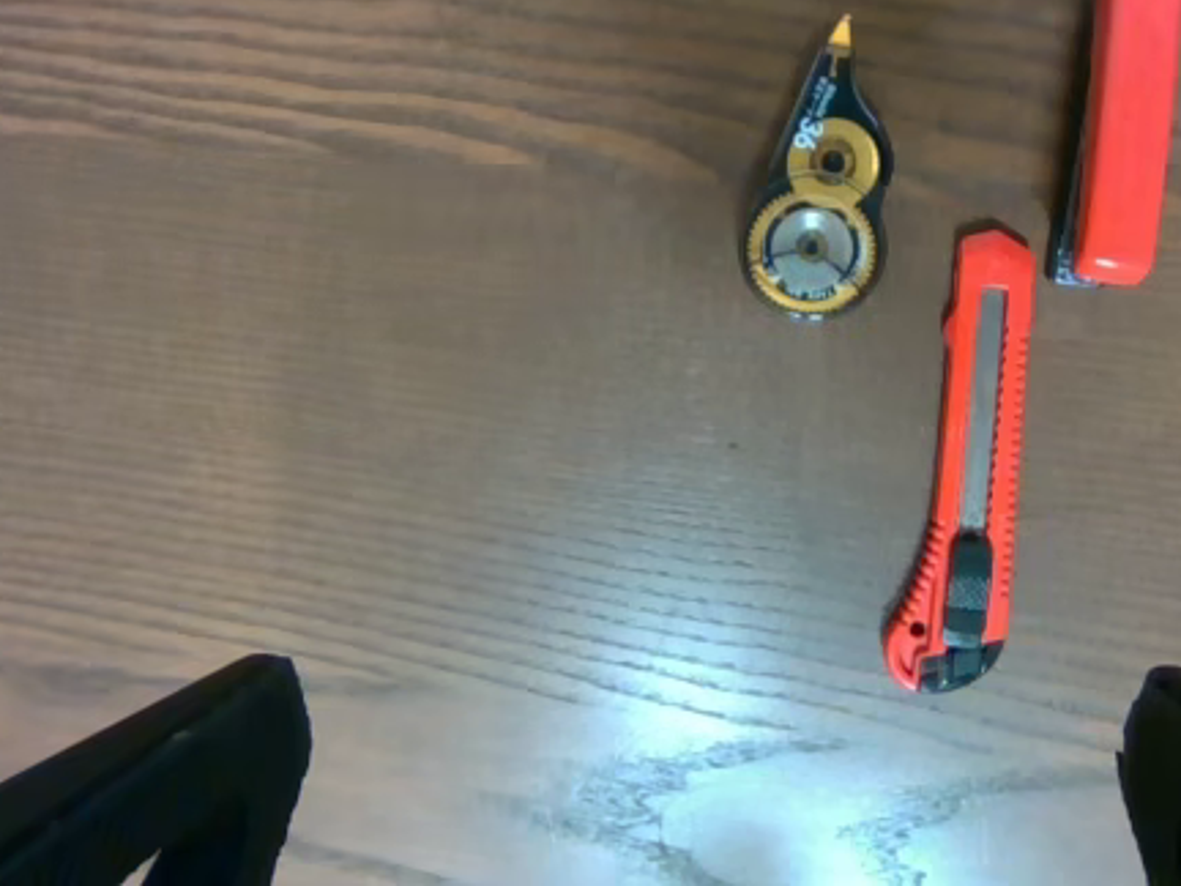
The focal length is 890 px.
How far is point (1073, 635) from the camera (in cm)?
29.0
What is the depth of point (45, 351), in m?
0.318
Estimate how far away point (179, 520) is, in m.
0.314
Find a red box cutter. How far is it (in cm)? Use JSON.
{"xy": [955, 611], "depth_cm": 28.1}
